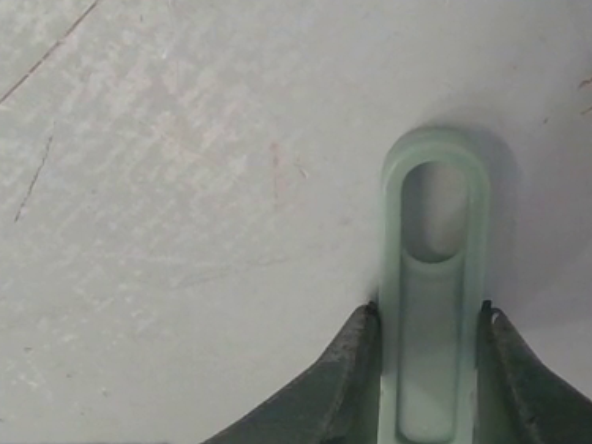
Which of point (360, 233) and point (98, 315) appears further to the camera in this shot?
point (98, 315)

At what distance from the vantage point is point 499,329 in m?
0.12

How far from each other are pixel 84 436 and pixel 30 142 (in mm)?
81

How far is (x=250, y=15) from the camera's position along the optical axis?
122mm

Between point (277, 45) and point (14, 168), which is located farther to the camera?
point (14, 168)

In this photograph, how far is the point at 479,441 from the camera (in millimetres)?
148

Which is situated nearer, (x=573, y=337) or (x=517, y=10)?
(x=517, y=10)

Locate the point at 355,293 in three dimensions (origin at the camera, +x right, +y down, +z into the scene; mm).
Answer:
(13, 15, 148)

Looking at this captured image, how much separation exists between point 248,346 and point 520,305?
0.06 m

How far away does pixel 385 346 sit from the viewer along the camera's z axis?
0.15 m

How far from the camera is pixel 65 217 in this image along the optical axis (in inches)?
5.92

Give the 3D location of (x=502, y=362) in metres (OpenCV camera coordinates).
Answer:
(0.032, 0.022, 0.102)

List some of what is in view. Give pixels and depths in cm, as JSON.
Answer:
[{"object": "brush", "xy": [428, 386], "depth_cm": 15.4}]

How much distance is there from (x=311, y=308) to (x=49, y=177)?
2.30 inches

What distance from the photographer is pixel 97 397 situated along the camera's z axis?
6.94 inches

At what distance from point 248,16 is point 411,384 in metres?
0.09

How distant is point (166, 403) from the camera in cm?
17.4

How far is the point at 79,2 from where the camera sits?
12.7 cm
